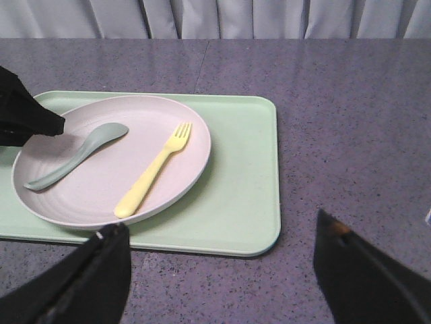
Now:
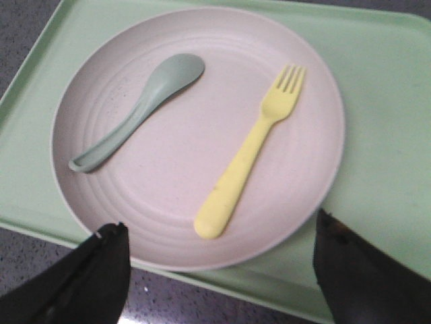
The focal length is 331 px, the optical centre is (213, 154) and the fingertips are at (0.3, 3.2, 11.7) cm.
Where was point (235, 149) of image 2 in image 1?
[146, 169]
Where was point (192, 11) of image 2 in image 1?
[120, 98]
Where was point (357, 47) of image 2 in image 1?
[226, 115]
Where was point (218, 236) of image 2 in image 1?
[131, 215]
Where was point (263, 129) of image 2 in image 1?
[164, 155]
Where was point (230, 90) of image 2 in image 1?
[145, 140]
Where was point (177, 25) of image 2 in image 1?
[110, 107]
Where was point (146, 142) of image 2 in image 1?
[84, 172]
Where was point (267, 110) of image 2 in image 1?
[167, 147]
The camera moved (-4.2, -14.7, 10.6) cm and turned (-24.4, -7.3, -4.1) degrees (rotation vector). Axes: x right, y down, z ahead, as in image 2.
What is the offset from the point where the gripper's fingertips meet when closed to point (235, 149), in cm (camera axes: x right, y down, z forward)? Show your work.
Same point in image 1: (146, 169)
Lens distortion: small
Without the rotation = (146, 169) rotated by (24.4, 7.3, 4.1) degrees = (191, 19)
Shift in y = 19 - 149 = -130 px
Pixels from centre = 19 - 154 = -135 px
Depth = (focal length * move down - pixels from centre * move ahead) / shift = (331 * (-14.7) - (-135) * 10.6) / (-130) = (-4865.7 - (-1431)) / (-130) = -3434.7 / (-130) = 26.4 cm
Right of the camera = (x - centre x) * depth / focal length = (235 - 213) * 26.4 / 331 = 1.8 cm
Down from the camera = (y - centre y) * depth / focal length = (149 - 154) * 26.4 / 331 = -0.4 cm
Offset = (right, down, depth) - fingertips = (1.8, -0.4, 26.4) - (0.3, 3.2, 11.7) = (1.5, -3.6, 14.7) cm
Between the fingers? no
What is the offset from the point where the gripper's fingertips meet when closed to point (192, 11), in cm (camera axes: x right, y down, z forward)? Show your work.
Same point in image 1: (120, 98)
Lens distortion: small
Without the rotation = (120, 98) rotated by (24.4, 7.3, 4.1) degrees = (162, -71)
Shift in y = -71 - 11 = -82 px
Pixels from centre = -71 - 154 = -225 px
Depth = (focal length * move down - pixels from centre * move ahead) / shift = (331 * (-14.7) - (-225) * 10.6) / (-82) = (-4865.7 - (-2385)) / (-82) = -2480.7 / (-82) = 30.3 cm
Right of the camera ~ -1.9 cm
Down from the camera ~ -12.9 cm
Offset = (right, down, depth) - fingertips = (-1.9, -12.9, 30.3) - (0.3, 3.2, 11.7) = (-2.2, -16.1, 18.6) cm
Between the fingers? no
